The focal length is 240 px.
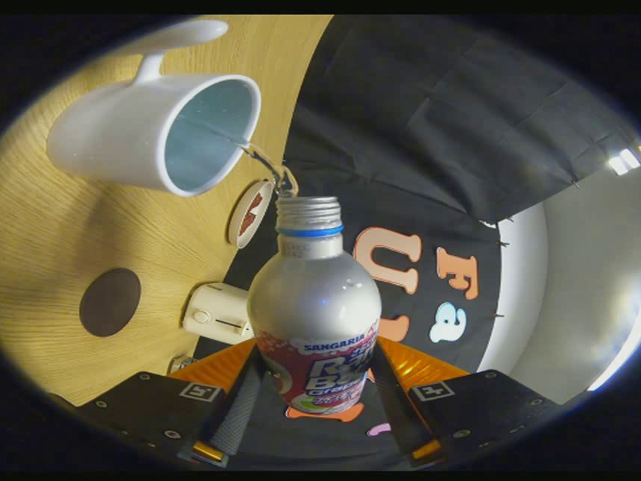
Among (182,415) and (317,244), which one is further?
(317,244)

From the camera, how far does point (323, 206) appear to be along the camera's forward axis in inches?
3.72

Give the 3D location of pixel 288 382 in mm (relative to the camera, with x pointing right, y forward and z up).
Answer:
(-16, 105, -83)

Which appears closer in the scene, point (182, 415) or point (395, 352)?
point (182, 415)

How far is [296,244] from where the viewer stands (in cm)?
9.7

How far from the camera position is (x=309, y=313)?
0.293 ft

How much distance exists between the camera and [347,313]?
9.2 cm

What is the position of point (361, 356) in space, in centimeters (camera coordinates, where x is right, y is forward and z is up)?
(2.0, 10.3, -6.4)

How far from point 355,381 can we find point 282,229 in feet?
0.33

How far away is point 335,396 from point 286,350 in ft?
0.17

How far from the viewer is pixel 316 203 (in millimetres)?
94

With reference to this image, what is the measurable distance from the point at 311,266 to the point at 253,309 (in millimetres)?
36

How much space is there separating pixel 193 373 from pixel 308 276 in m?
0.08

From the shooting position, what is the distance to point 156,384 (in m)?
0.06

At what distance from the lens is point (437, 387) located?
0.07m

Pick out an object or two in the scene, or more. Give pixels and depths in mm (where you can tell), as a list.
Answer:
- round disc (250, 213)
- bottle (314, 303): 90 mm
- dark round coaster (110, 301)
- small cream-white box (217, 312)
- thin clear stream (267, 165)
- white cup (141, 135)

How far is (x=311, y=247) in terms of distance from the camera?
9.6 centimetres
